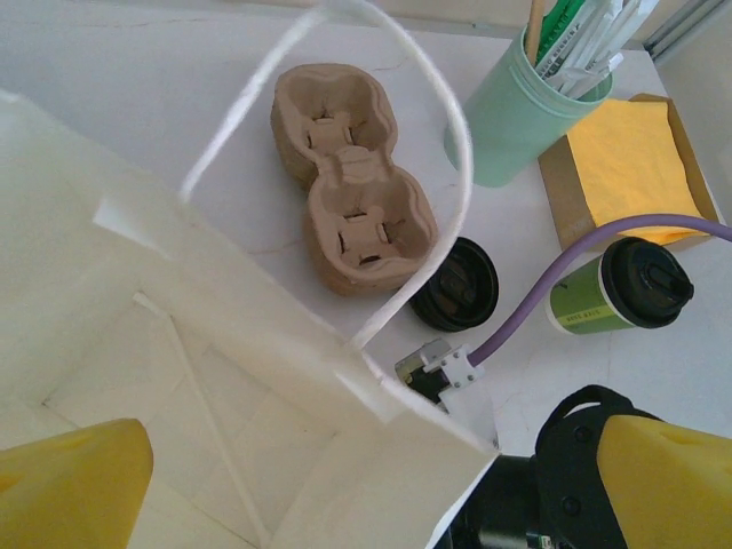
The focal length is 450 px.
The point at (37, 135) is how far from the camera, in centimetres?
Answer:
It's roughly 15.8 cm from the lens.
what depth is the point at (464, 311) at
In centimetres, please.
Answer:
Around 44.2 cm.
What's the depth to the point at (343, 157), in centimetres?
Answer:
39.5 cm.
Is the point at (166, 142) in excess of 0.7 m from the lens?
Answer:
No
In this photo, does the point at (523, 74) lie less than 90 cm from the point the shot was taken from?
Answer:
Yes
